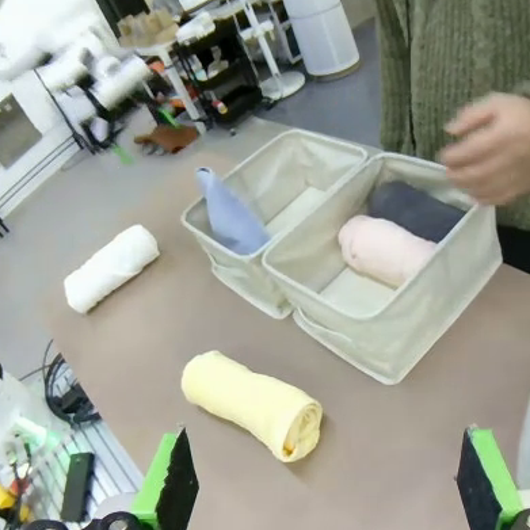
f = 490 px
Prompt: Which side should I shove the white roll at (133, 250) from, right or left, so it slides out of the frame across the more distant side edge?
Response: Left.

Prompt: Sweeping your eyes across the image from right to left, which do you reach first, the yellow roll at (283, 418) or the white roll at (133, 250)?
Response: The yellow roll.

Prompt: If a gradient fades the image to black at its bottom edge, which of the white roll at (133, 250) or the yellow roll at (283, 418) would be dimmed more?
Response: The yellow roll.

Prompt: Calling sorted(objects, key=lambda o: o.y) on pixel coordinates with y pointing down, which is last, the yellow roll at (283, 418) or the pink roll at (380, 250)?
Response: The yellow roll.

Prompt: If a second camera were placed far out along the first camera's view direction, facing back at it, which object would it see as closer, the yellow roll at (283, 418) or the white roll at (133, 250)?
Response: The white roll.

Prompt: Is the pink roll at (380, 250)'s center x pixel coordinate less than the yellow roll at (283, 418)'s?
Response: No.

